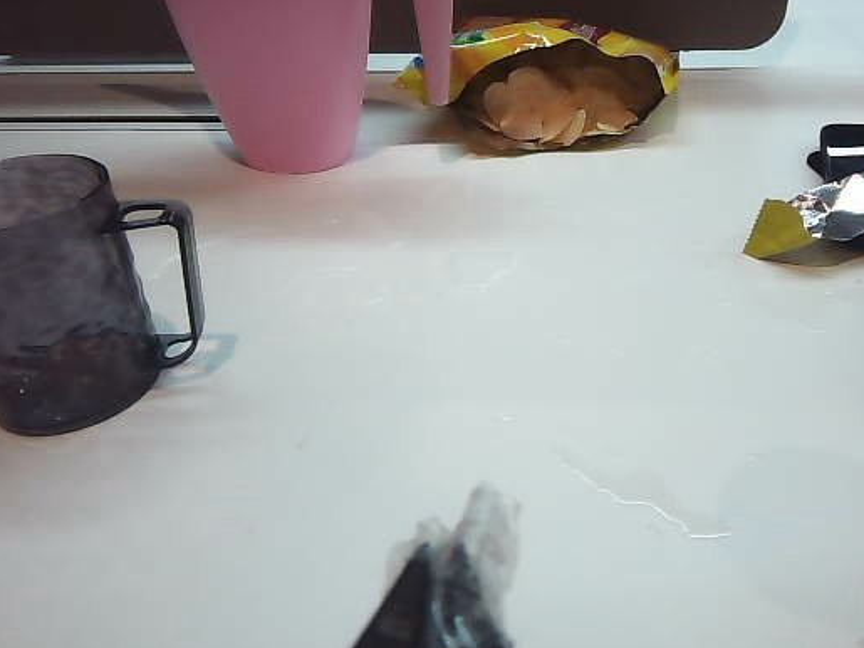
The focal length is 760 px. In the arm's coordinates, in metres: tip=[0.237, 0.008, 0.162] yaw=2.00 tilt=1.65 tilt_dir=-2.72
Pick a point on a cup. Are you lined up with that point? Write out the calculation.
Cup: at (51, 291)
Where the gripper would land, going straight down: below the image
Gap right in the image ≈ -0.174 m
Gap up in the image ≈ 0.187 m
Image right, in the arm's axes = (cos(yaw), sin(yaw)) = (cos(2.00), sin(2.00)) = (-0.416, 0.909)
Image up, in the arm's axes = (-sin(yaw), cos(yaw)) = (-0.909, -0.416)
Move = gap right * image right + gap up * image up = -0.174 * (-0.416, 0.909) + 0.187 * (-0.909, -0.416) = (-0.098, -0.236) m
Goal = tip + move = (0.237, 0.008) + (-0.098, -0.236) = (0.139, -0.228) m
Length of the move = sqrt((-0.098)^2 + (-0.236)^2) = 0.256 m
Lined up (within 0.02 m)? 0.256 >= 0.02, so no
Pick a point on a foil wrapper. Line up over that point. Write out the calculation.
Foil wrapper: at (814, 219)
Where the gripper would land, going straight down: below the image
Gap right in the image ≈ 0.165 m
Gap up in the image ≈ 0.315 m
Image right, in the arm's axes = (cos(yaw), sin(yaw)) = (cos(2.00), sin(2.00)) = (-0.416, 0.909)
Image up, in the arm's axes = (-sin(yaw), cos(yaw)) = (-0.909, -0.416)
Move = gap right * image right + gap up * image up = 0.165 * (-0.416, 0.909) + 0.315 * (-0.909, -0.416) = (-0.355, 0.019) m
Goal = tip + move = (0.237, 0.008) + (-0.355, 0.019) = (-0.118, 0.027) m
Length of the move = sqrt((-0.355)^2 + 0.019^2) = 0.356 m
Lined up before moving (within 0.02 m)? 0.356 >= 0.02, so no
